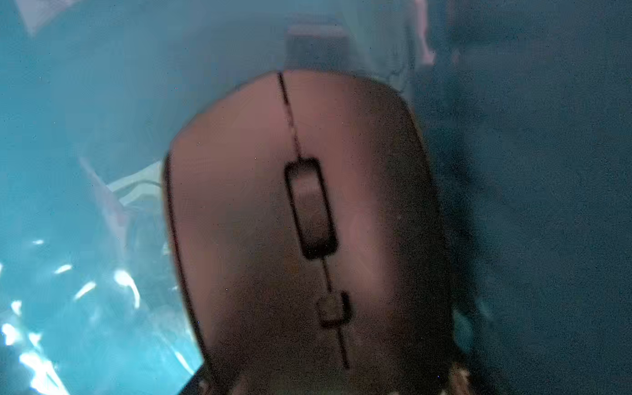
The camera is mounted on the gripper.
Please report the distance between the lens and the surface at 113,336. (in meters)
0.107 m
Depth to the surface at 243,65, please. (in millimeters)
78 mm
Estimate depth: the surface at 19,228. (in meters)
0.092 m
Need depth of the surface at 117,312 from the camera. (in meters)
0.103 m
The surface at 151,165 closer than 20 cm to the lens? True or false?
true
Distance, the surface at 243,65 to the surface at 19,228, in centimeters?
7.7 cm
